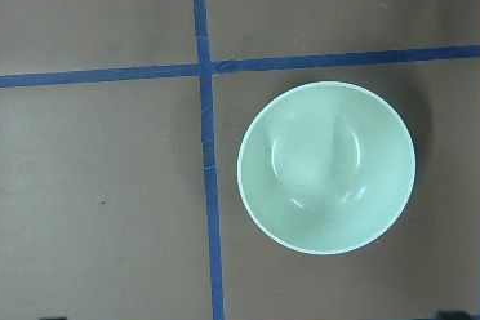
> how wide would u say the green bowl at (325, 154) is
(Unit: mm) Roughly is fine. Leave out the unit.
135
> What's the z-distance of the green bowl at (325, 154) from the camera? (Unit: mm) Roughly is fine. Leave out the unit.
503
